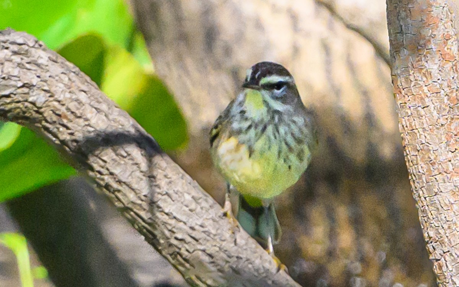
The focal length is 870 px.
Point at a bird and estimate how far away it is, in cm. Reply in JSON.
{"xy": [261, 148], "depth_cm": 34.8}
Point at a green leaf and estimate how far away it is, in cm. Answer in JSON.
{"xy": [144, 99], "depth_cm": 36.3}
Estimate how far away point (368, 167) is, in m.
0.411
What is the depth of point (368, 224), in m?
0.414
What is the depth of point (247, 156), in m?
0.347
